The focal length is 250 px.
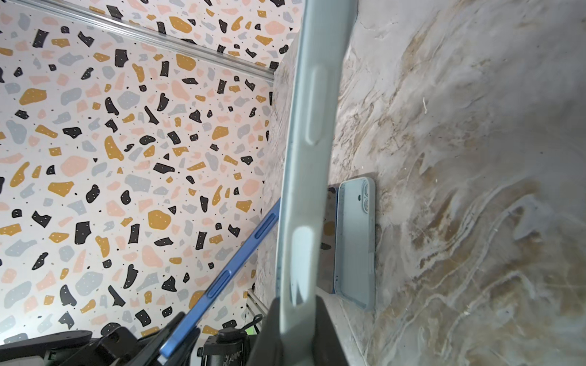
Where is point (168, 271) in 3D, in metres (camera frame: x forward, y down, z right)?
(0.753, 0.244, -0.370)

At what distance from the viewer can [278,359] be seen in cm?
6.8

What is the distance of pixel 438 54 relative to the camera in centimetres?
24.2

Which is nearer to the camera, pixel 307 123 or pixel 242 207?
pixel 307 123

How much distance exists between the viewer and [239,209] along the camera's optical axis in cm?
84.5

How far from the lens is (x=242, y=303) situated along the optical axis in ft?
2.660

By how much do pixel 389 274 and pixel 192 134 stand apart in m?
0.751

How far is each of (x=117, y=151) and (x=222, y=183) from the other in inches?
12.39

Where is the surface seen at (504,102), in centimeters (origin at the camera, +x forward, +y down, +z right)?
(18.2, -5.8, 16.2)

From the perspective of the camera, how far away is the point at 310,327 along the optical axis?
7.2 centimetres

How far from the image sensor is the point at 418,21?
0.271m

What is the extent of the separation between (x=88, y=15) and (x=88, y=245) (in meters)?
0.637

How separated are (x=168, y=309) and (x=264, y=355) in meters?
0.817

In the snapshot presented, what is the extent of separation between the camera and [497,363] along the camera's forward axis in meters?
0.173

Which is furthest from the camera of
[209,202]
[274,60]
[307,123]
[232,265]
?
[274,60]

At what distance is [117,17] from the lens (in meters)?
0.743

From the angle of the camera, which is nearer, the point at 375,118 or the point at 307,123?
the point at 307,123

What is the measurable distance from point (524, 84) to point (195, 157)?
814mm

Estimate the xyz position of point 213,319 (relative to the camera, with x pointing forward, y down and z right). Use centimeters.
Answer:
(77.7, 38.7, -24.3)

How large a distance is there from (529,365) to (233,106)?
0.892 metres

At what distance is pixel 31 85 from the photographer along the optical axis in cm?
69.0

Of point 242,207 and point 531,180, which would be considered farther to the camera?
point 242,207

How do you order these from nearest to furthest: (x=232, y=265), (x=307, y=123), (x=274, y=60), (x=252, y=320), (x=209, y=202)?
(x=307, y=123), (x=232, y=265), (x=252, y=320), (x=209, y=202), (x=274, y=60)
